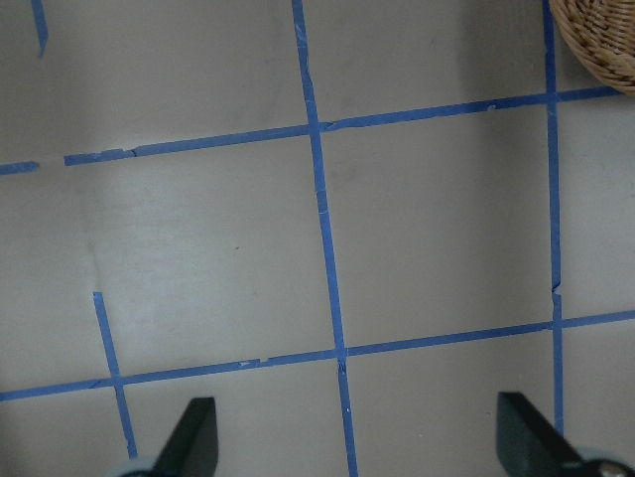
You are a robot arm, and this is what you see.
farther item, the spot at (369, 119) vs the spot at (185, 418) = the spot at (369, 119)
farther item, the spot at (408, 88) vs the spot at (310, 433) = the spot at (310, 433)
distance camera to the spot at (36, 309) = 48 cm
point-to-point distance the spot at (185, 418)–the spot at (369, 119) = 37 cm
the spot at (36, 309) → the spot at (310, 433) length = 32 cm
